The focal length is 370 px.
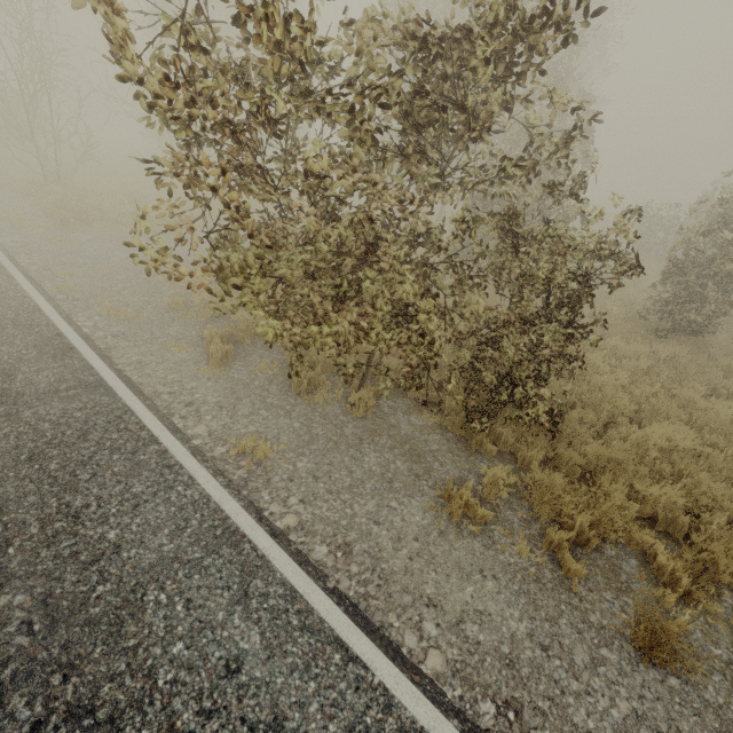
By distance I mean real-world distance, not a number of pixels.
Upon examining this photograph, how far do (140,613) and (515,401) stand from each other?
5.00 meters

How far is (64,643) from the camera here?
286 cm

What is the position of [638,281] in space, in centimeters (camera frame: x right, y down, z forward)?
(1188, -372, 1600)

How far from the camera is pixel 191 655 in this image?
9.62ft

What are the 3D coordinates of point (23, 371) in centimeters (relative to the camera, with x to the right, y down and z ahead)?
(-508, 8, 543)

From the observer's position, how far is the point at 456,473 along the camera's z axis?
5.30 m

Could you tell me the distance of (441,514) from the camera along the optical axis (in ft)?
15.3

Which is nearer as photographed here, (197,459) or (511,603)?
(511,603)

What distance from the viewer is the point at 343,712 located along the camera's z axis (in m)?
2.80

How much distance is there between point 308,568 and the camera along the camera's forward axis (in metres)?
3.75

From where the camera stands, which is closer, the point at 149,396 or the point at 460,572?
the point at 460,572

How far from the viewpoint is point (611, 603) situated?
403 cm

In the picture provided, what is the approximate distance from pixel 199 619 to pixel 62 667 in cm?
94

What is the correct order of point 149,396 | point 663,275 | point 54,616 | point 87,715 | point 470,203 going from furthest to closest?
point 470,203 > point 663,275 > point 149,396 > point 54,616 > point 87,715

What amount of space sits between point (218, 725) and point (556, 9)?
619 centimetres

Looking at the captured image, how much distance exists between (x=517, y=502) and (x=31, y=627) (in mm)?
5178

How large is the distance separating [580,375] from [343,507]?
6771 mm

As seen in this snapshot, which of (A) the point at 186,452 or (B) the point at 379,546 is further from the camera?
(A) the point at 186,452

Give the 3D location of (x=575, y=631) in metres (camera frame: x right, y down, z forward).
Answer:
(2.13, 2.70, 3.73)

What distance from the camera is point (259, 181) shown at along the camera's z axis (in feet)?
12.1

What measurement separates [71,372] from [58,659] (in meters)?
4.16

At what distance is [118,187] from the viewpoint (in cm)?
1636

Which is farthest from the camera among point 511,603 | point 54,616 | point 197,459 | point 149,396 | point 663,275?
point 663,275
